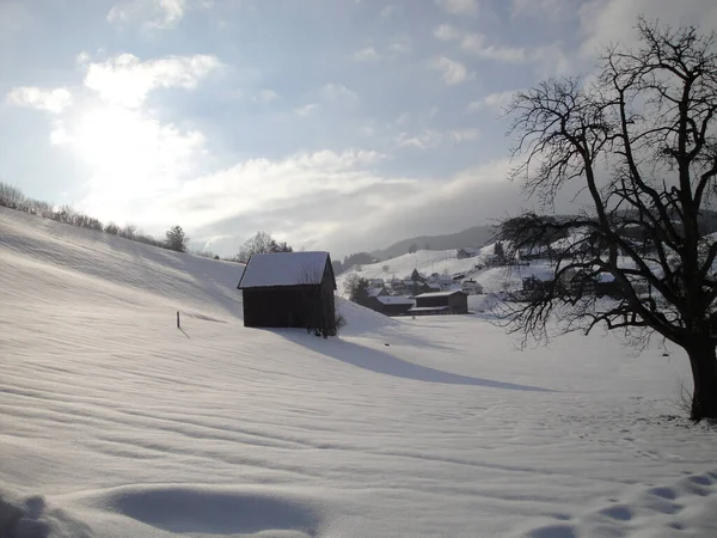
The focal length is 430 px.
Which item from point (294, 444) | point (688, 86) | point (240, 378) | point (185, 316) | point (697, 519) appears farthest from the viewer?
point (185, 316)

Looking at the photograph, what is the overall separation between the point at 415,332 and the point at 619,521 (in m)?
47.0

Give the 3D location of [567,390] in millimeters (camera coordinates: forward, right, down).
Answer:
(15492, 7582, 4410)

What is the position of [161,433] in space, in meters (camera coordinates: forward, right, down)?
(4.43, -2.05, 1.71)

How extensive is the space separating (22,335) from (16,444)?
30.4 ft

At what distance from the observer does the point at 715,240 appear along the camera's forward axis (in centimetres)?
798

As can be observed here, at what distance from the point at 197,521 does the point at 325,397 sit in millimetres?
6067

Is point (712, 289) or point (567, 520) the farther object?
point (712, 289)

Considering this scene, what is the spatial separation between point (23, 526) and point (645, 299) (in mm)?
9985

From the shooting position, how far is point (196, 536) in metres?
2.54

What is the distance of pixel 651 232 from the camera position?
26.3 ft

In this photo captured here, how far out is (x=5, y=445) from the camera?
343cm

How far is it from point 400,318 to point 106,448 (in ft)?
234

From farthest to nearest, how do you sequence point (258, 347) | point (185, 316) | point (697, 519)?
point (185, 316) → point (258, 347) → point (697, 519)

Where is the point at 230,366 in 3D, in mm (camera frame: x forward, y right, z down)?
(12281, -3703, 2807)

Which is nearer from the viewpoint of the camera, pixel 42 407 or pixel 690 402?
pixel 42 407

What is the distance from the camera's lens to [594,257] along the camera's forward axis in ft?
28.4

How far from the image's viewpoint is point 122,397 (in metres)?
6.04

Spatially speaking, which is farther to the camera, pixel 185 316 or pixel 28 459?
pixel 185 316

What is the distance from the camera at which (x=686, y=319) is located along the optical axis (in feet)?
26.4

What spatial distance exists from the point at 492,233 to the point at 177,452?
296 inches

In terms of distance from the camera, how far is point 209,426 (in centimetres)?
499

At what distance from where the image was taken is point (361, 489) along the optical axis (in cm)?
347
